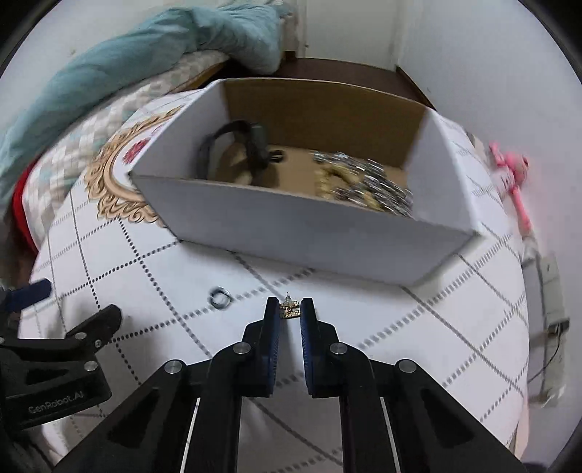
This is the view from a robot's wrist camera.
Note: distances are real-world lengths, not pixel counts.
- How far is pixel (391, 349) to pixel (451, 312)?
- 2.1 inches
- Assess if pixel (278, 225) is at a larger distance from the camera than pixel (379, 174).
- Nope
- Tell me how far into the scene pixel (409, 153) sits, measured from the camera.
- 6.4 inches
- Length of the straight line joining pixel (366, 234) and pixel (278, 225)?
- 1.6 inches
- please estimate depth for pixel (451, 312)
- 4.8 inches
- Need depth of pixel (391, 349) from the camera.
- 4.5 inches
